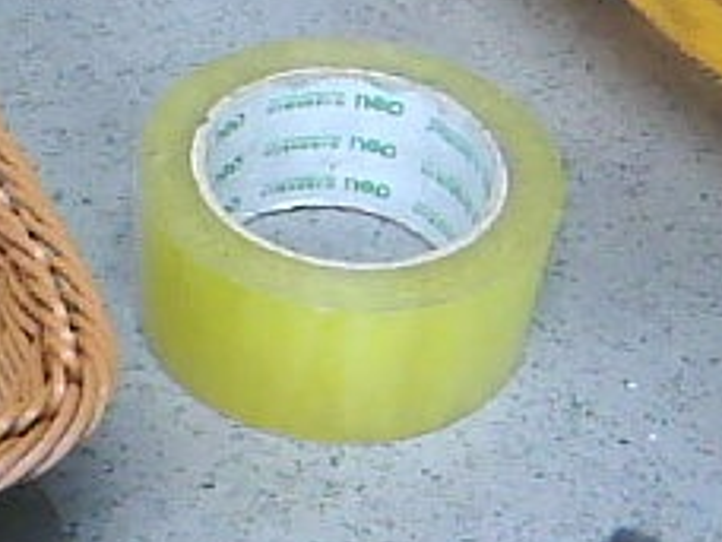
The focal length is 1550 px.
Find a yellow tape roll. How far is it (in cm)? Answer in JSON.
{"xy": [311, 347], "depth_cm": 37.2}
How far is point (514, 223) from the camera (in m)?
0.386
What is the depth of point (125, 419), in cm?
39.5
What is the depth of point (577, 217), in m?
0.462
